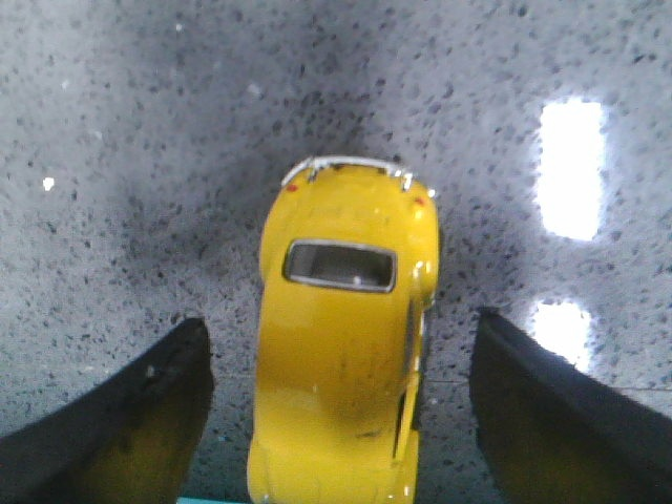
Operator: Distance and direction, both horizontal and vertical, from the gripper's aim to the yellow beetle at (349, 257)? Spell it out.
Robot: right: zero centimetres and up: three centimetres
